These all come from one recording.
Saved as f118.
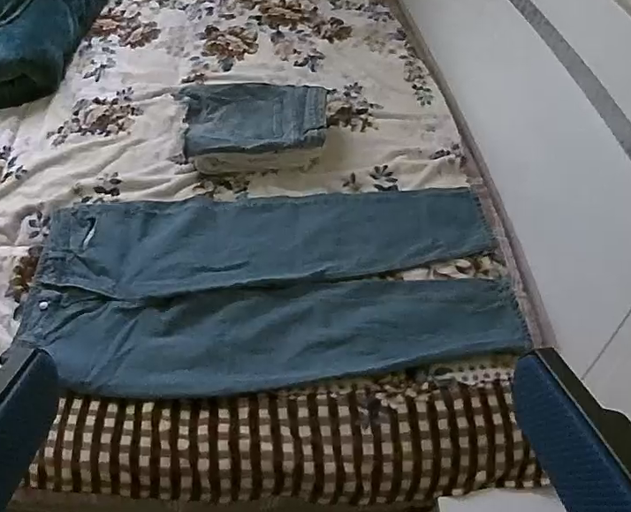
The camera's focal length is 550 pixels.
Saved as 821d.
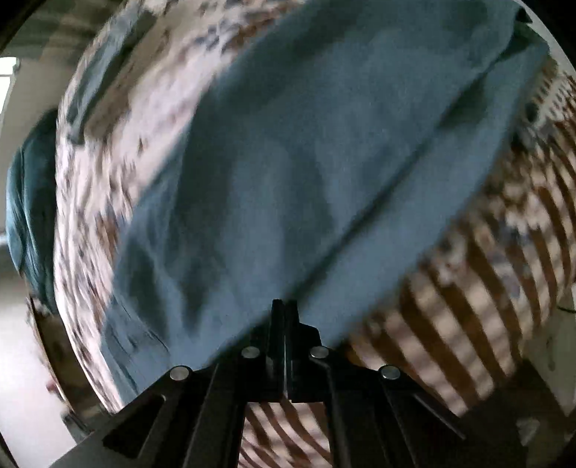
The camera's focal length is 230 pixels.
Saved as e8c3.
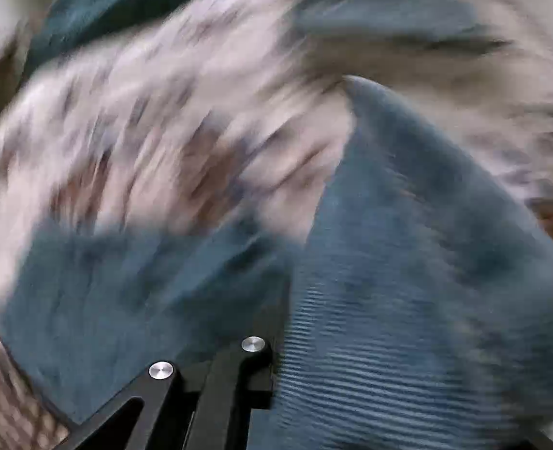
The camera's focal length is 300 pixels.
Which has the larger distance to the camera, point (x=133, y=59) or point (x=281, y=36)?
point (x=133, y=59)
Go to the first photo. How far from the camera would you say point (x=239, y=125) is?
approximately 41.2 inches
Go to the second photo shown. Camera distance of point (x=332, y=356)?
approximately 2.7 inches
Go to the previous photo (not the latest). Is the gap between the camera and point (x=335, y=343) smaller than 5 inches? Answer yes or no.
no
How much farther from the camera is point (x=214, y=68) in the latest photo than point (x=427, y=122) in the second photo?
1.7 inches
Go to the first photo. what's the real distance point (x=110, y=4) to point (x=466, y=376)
approximately 57.7 inches
